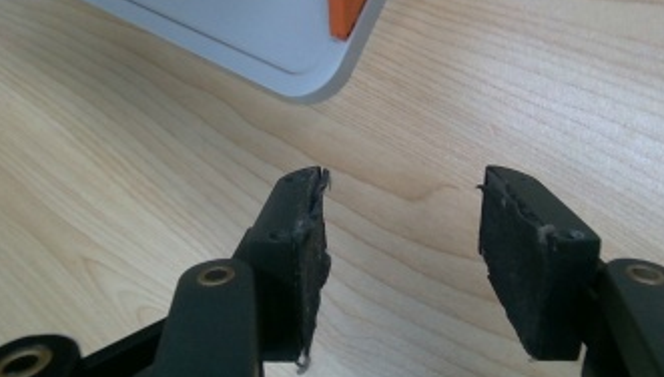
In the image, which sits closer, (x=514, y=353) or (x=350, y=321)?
(x=514, y=353)

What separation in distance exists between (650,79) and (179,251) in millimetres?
209

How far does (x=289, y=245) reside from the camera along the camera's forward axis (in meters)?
0.075

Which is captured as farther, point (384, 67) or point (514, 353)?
point (384, 67)

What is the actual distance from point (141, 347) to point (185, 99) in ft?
0.572

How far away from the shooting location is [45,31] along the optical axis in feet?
0.900

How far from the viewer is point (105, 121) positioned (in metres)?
0.247

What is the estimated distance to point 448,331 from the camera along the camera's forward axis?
0.160 m

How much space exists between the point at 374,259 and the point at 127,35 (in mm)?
183

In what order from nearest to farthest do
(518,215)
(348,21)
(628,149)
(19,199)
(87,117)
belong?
(518,215) < (628,149) < (348,21) < (87,117) < (19,199)

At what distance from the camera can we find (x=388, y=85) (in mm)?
177

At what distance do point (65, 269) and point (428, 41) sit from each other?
0.746 ft

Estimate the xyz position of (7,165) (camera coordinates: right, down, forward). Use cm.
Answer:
(-19.7, -1.4, 28.1)

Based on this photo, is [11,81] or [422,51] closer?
[422,51]

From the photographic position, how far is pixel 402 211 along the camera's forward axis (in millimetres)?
171

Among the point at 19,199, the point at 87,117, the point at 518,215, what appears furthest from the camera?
the point at 19,199

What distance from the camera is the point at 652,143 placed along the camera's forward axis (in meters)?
0.134

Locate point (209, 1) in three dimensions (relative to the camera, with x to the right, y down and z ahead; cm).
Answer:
(-5.7, -8.9, 20.8)

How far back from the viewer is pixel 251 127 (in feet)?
0.673

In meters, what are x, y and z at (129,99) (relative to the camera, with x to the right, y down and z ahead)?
(-0.107, -0.048, 0.240)

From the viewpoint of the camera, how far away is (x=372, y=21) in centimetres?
17.8

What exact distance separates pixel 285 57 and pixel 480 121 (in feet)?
0.283

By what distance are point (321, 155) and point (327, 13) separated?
0.059m
